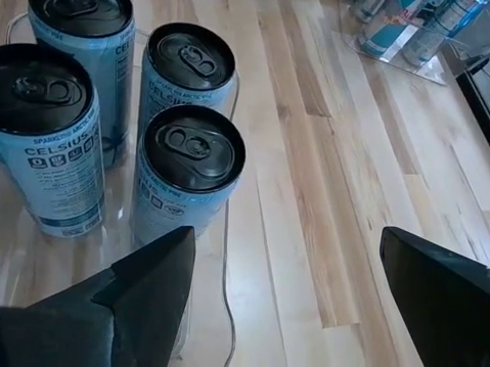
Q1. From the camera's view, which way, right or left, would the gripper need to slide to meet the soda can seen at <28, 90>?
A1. Left.

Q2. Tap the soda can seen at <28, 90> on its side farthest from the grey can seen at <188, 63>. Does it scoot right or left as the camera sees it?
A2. Right.

